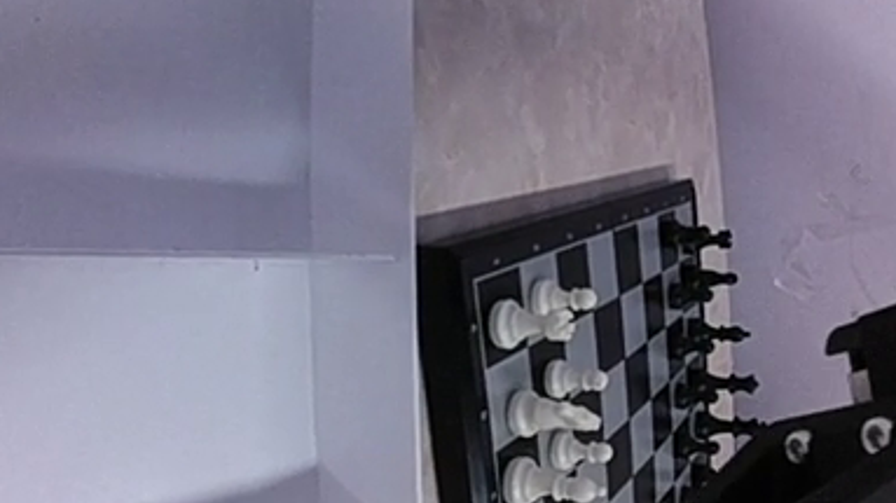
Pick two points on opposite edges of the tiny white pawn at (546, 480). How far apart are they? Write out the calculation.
Real size ≈ 3.0 cm
Endpoints: (503, 484), (582, 478)
Size in the image = √((582 − 503)² + (484 − 478)²) = 79 px
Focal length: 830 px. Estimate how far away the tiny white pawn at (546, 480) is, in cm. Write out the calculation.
Depth = focal length × real size / size in the image = 830 × 3.0 / 79 = 31.5 cm
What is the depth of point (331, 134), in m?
0.236
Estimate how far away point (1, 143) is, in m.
0.155
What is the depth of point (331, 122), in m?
0.236
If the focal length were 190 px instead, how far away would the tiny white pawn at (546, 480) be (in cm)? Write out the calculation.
Depth = focal length × real size / size in the image = 190 × 3.0 / 79 = 7.2 cm
